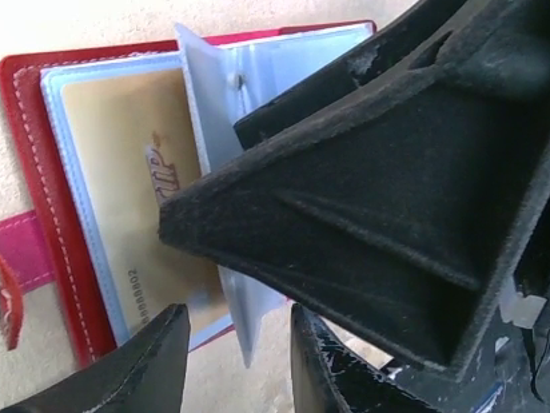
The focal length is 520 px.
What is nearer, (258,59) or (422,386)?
(258,59)

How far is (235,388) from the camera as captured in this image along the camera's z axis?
0.20 meters

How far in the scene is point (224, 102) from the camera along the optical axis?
6.99 inches

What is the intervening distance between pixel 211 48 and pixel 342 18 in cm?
7.8

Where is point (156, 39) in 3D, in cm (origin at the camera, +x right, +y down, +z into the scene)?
(-3.9, -5.4, 17.1)

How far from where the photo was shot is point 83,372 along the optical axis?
0.300 feet

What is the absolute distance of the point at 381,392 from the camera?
8.3 centimetres

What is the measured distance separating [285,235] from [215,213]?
1.8 centimetres

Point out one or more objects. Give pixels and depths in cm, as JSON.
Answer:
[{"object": "card holder", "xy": [35, 143], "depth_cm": 14.5}, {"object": "gold card", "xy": [135, 191], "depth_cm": 16.1}]

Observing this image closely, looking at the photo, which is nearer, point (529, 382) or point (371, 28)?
point (371, 28)

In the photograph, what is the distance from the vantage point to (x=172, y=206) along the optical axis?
129 mm

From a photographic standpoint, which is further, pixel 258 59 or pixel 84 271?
pixel 258 59

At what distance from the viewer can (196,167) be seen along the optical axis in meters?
0.17

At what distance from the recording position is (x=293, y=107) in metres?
0.17

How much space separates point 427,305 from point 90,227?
0.10 m

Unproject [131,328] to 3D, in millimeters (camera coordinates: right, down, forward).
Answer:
(-45, 38, 161)

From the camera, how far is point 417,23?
0.15 m

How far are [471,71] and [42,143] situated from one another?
115 millimetres
